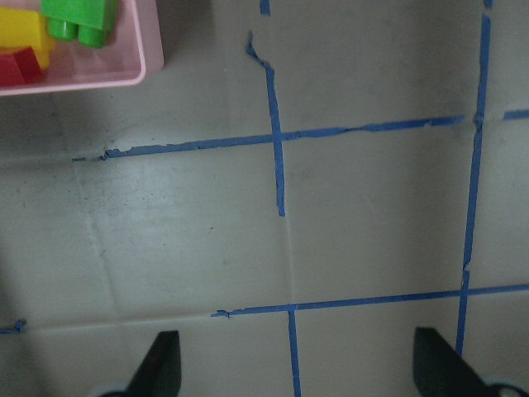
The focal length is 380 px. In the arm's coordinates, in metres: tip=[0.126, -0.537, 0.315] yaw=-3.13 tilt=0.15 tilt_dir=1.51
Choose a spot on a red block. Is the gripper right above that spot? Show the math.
Red block: at (19, 65)
Where the gripper would land: (278, 177)
Offset right in the picture ≈ -0.258 m
Offset up in the picture ≈ 0.134 m
Picture right, in the arm's axes = (cos(yaw), sin(yaw)) = (cos(-3.13), sin(-3.13)) = (-1.000, -0.012)
Picture up, in the arm's axes = (-sin(yaw), cos(yaw)) = (0.012, -1.000)
Move = offset right × picture right + offset up × picture up = -0.258 × (-1.000, -0.012) + 0.134 × (0.012, -1.000) = (0.260, -0.131) m
Goal = tip + move = (0.126, -0.537) + (0.260, -0.131) = (0.386, -0.668) m
Distance to move = √(0.260² + (-0.131)²) = 0.291 m
Lined up (within 0.02 m)? 0.291 ≥ 0.02, so no
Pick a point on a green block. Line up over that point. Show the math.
Green block: at (85, 20)
Where the gripper would land: (278, 177)
Offset right in the picture ≈ -0.194 m
Offset up in the picture ≈ 0.176 m
Picture right, in the arm's axes = (cos(yaw), sin(yaw)) = (cos(-3.13), sin(-3.13)) = (-1.000, -0.012)
Picture up, in the arm's axes = (-sin(yaw), cos(yaw)) = (0.012, -1.000)
Move = offset right × picture right + offset up × picture up = -0.194 × (-1.000, -0.012) + 0.176 × (0.012, -1.000) = (0.196, -0.174) m
Goal = tip + move = (0.126, -0.537) + (0.196, -0.174) = (0.322, -0.711) m
Distance to move = √(0.196² + (-0.174)²) = 0.262 m
Lined up before the move (within 0.02 m)? 0.262 ≥ 0.02, so no
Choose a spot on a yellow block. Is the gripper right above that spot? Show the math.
Yellow block: at (22, 26)
Where the gripper would land: (278, 177)
Offset right in the picture ≈ -0.261 m
Offset up in the picture ≈ 0.173 m
Picture right, in the arm's axes = (cos(yaw), sin(yaw)) = (cos(-3.13), sin(-3.13)) = (-1.000, -0.012)
Picture up, in the arm's axes = (-sin(yaw), cos(yaw)) = (0.012, -1.000)
Move = offset right × picture right + offset up × picture up = -0.261 × (-1.000, -0.012) + 0.173 × (0.012, -1.000) = (0.263, -0.170) m
Goal = tip + move = (0.126, -0.537) + (0.263, -0.170) = (0.389, -0.707) m
Distance to move = √(0.263² + (-0.170)²) = 0.313 m
Lined up (within 0.02 m)? 0.313 ≥ 0.02, so no
